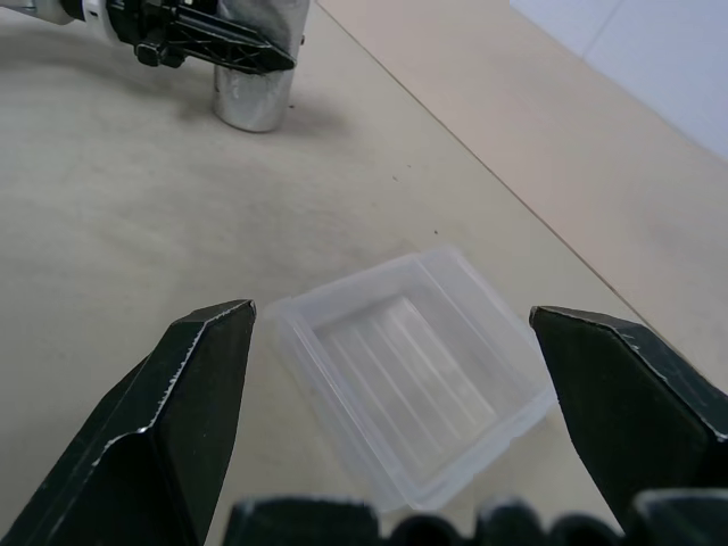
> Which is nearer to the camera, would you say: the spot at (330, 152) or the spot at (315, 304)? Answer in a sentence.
Of the spot at (330, 152) and the spot at (315, 304), the lower depth value goes to the spot at (315, 304).
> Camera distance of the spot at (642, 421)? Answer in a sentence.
The spot at (642, 421) lies at roughly 6.9 cm from the camera.
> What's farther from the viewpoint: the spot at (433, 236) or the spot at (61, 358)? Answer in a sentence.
When the spot at (433, 236) and the spot at (61, 358) are compared by camera distance, the farther is the spot at (433, 236).
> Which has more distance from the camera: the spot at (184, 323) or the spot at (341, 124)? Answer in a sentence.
Looking at the spot at (341, 124) and the spot at (184, 323), the one further back is the spot at (341, 124).
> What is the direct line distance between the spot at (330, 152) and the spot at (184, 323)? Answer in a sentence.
The segment joining the spot at (330, 152) and the spot at (184, 323) has a length of 26.1 cm.
